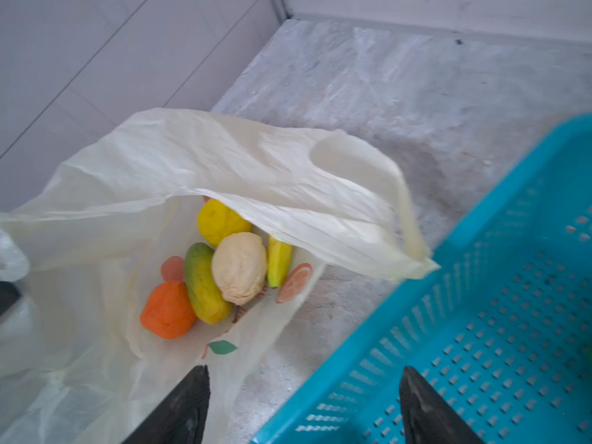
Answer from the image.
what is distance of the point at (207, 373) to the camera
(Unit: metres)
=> That's 0.088m.
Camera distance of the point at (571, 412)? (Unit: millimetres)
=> Somewhere near 179mm.
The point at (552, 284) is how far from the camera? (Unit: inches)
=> It's about 8.5in away.
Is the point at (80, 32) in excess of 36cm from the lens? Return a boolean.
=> True
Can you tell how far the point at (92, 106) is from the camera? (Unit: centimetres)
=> It's about 49.3cm away.
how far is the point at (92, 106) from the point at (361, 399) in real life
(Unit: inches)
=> That's roughly 24.6in.
